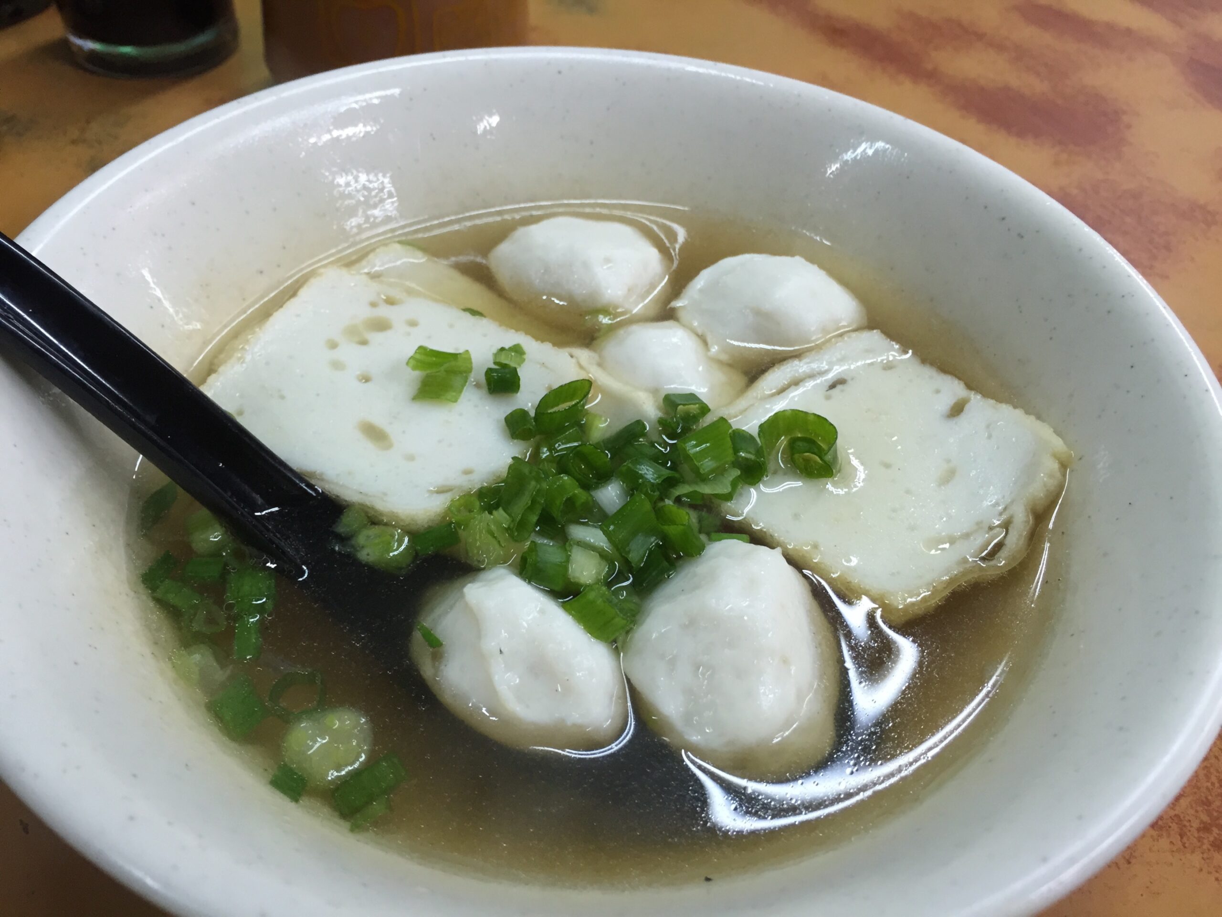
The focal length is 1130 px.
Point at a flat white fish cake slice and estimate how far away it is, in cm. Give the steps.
Position in the image: (368, 396)
Opposite edges: (225, 363), (526, 448)
Size in the image = sqrt((526 - 225)^2 + (448 - 363)^2) = 313 px
Real size: about 4.6 cm
Depth = focal length * real size / size in the image = 1130 * 4.6 / 313 = 16.6 cm
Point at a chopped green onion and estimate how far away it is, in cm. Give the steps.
Position in the image: (801, 443)
Opposite edges: (763, 422), (838, 462)
Size in the image = sqrt((838 - 763)^2 + (462 - 422)^2) = 85 px
Real size: about 1.2 cm
Depth = focal length * real size / size in the image = 1130 * 1.2 / 85 = 16.0 cm
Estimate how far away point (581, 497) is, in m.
0.152
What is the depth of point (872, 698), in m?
0.150
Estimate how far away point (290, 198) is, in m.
0.185
